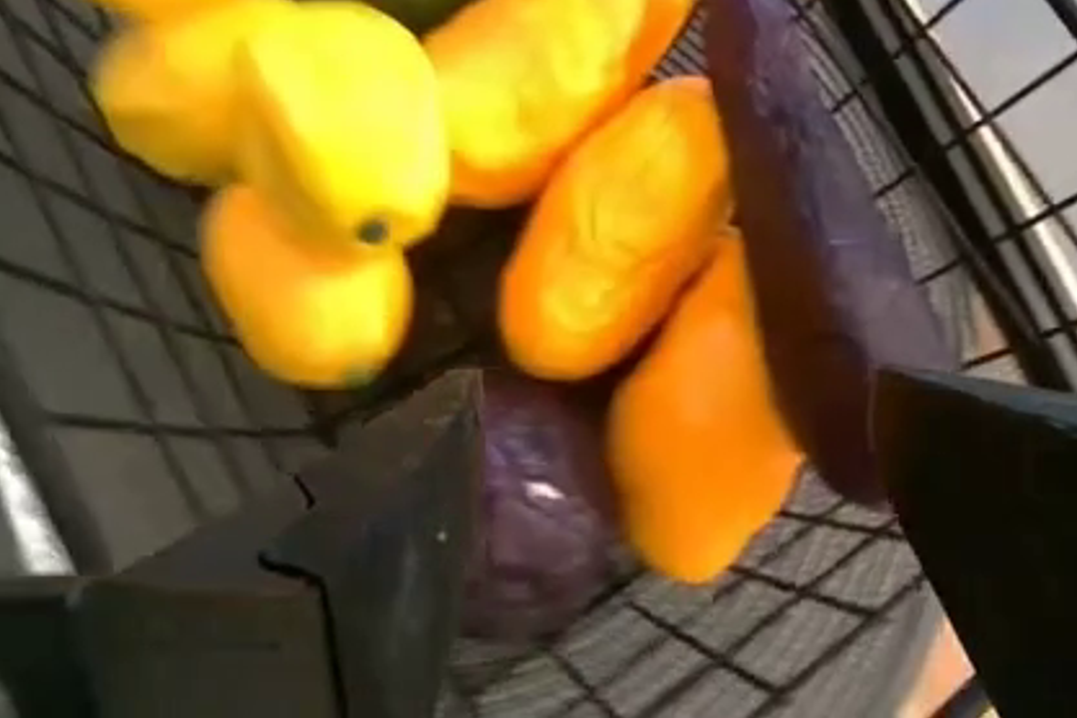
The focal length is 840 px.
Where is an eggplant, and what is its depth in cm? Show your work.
Location: (546, 512)
Endpoints: (536, 637), (555, 382)
Span in the image = √((555 − 536)² + (637 − 382)²) = 256 px
Physical span ≈ 6.3 cm
Depth = focal length × physical span ÷ span in the image = 840 × 6.3 ÷ 256 = 20.7 cm
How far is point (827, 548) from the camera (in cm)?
26.6
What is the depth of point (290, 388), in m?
0.243
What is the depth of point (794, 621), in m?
0.256
